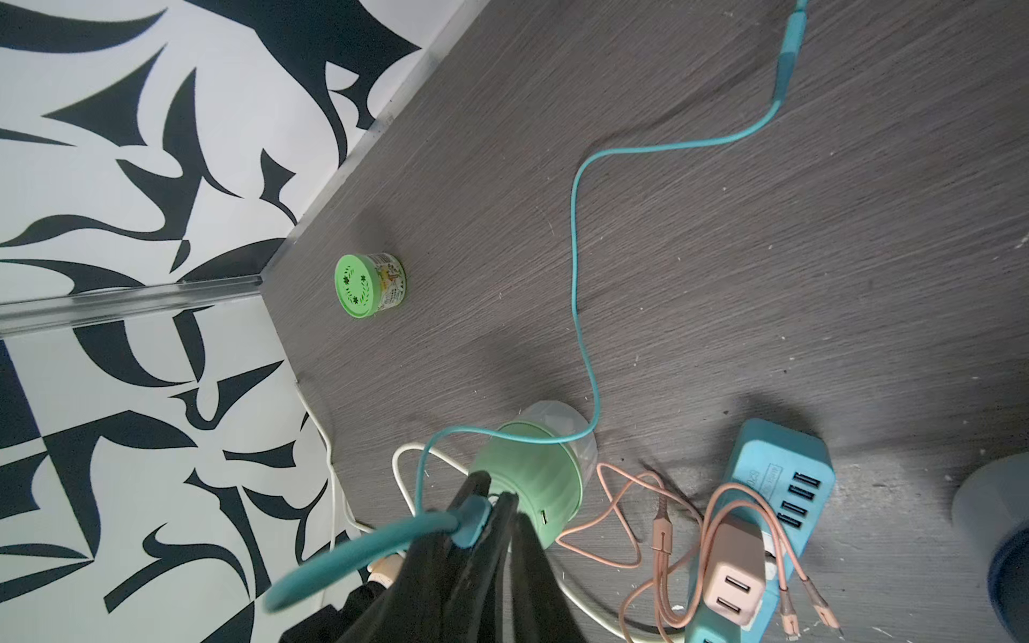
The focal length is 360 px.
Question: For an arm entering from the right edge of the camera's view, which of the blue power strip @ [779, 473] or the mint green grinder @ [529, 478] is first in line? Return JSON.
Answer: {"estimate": "the blue power strip"}

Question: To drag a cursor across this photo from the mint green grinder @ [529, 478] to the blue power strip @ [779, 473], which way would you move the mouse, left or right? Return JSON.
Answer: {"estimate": "right"}

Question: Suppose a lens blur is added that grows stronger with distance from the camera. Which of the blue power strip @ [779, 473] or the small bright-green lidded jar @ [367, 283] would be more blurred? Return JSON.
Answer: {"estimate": "the small bright-green lidded jar"}

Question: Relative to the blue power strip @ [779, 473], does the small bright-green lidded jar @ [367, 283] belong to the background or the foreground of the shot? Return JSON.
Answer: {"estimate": "the background"}

